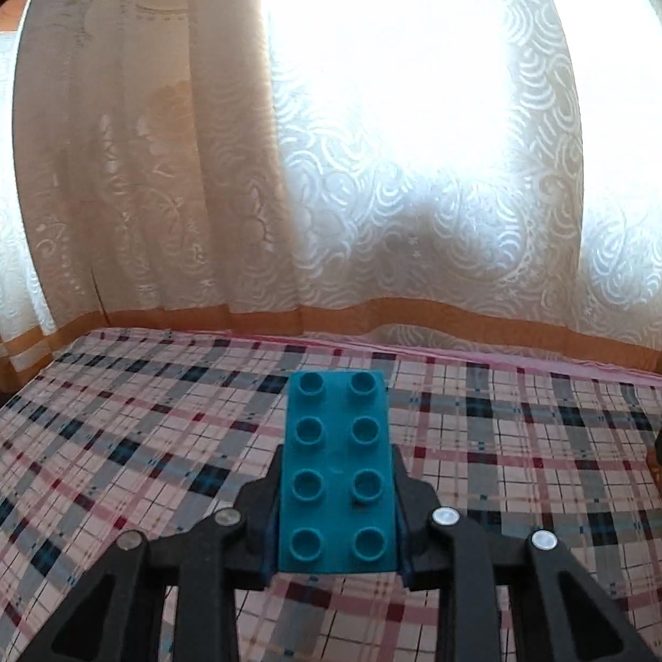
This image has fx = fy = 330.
- how wide would u say the teal eight-stud brick is
In centimeters, please. A rough figure will do.
- 3 centimetres.
- Which of the two, the teal eight-stud brick or the plaid cloth, is further from the camera?
- The plaid cloth.
